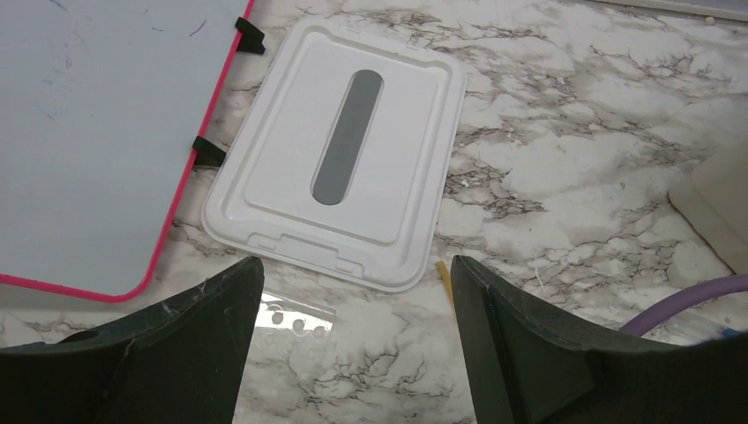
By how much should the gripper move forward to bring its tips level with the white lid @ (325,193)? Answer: approx. 6.7 inches
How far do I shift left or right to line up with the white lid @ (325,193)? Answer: left: 1.6 inches
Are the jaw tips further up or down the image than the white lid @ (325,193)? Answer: down
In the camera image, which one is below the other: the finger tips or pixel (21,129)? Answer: the finger tips
